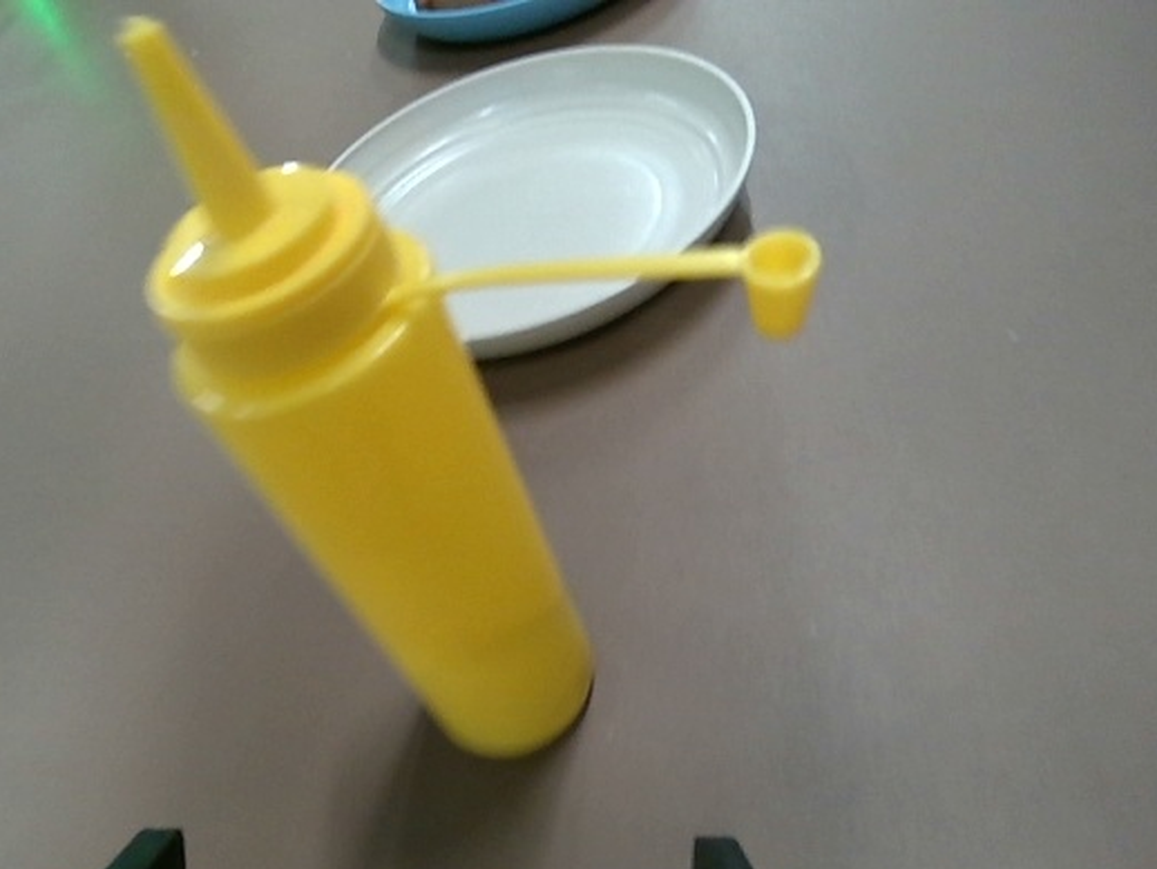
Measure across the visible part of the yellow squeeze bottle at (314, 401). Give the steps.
Physical size ≈ 4.0 cm
Edges: (238, 461), (440, 303)
Size in the image = √((440 − 238)² + (461 − 303)²) = 256 px
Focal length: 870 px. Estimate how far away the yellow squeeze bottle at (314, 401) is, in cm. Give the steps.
Depth = focal length × physical size ÷ size in the image = 870 × 4.0 ÷ 256 = 13.6 cm
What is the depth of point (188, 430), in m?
0.35
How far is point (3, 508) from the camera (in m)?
0.35
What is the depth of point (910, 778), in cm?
19.5
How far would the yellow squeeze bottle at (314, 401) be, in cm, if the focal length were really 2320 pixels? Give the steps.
Depth = focal length × physical size ÷ size in the image = 2320 × 4.0 ÷ 256 = 36.2 cm
